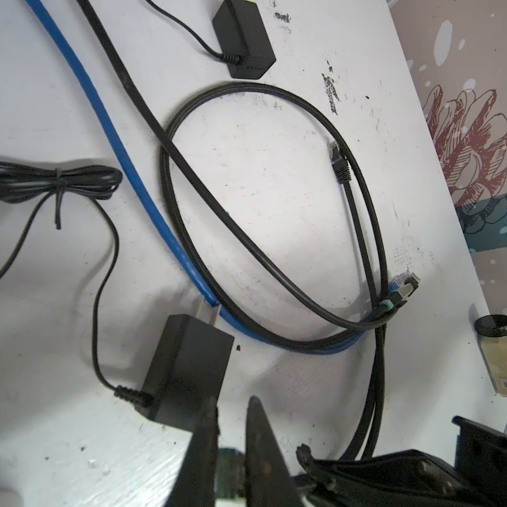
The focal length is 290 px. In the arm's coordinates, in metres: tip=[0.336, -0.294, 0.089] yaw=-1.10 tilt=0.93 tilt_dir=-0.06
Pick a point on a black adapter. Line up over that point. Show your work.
Black adapter: at (241, 34)
Where the gripper would land: (163, 389)
Error right in the image: about 0.046 m
Error up in the image: about 0.236 m
Image right, in the arm's axes = (cos(yaw), sin(yaw)) = (cos(-1.10), sin(-1.10)) = (0.454, -0.891)
Image up, in the arm's axes = (-sin(yaw), cos(yaw)) = (0.891, 0.454)
Move = error right * image right + error up * image up = 0.046 * (0.454, -0.891) + 0.236 * (0.891, 0.454) = (0.231, 0.066) m
New position = tip + move = (0.336, -0.294) + (0.231, 0.066) = (0.567, -0.228) m
Length of the move = sqrt(0.231^2 + 0.066^2) = 0.240 m
Lined up before the move (within 0.02 m)? 0.240 >= 0.02, so no
